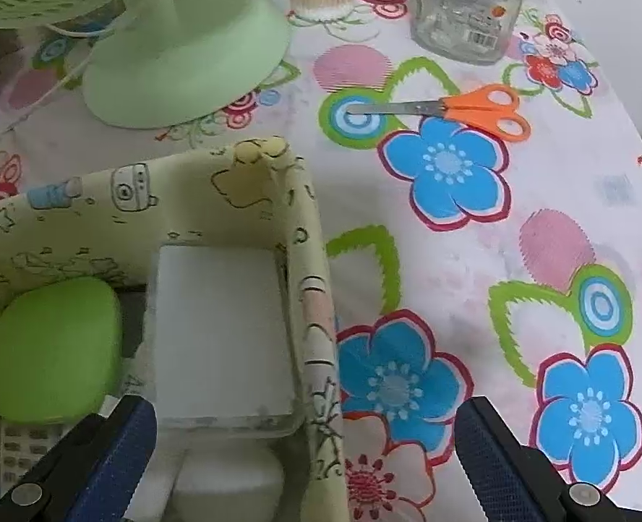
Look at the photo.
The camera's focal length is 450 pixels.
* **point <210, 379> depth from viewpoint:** 6.0 inches.
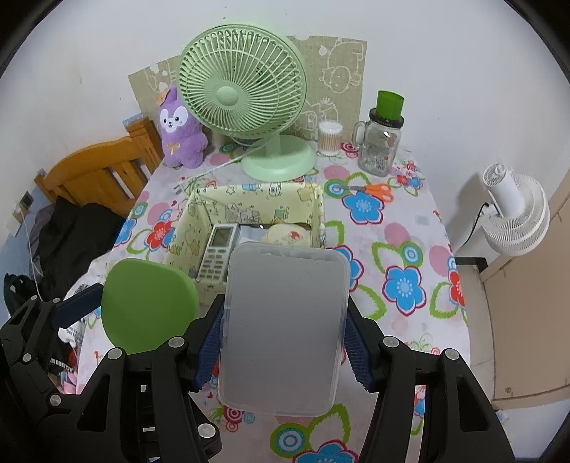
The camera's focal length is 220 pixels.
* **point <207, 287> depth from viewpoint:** 9.2 inches.
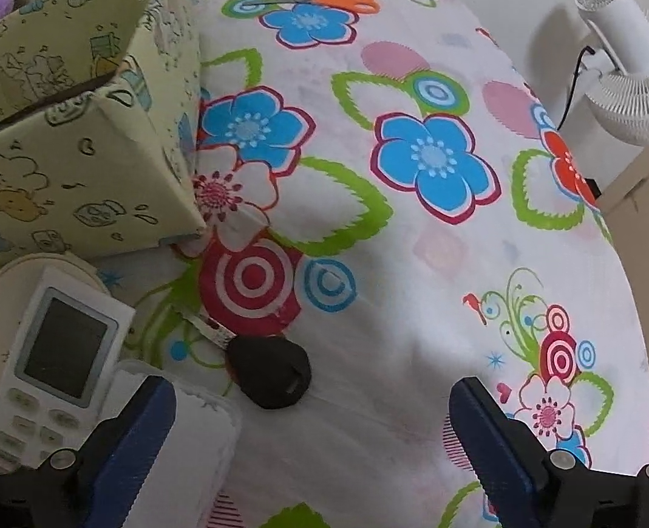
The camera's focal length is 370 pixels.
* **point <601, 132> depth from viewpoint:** 31.0 inches.
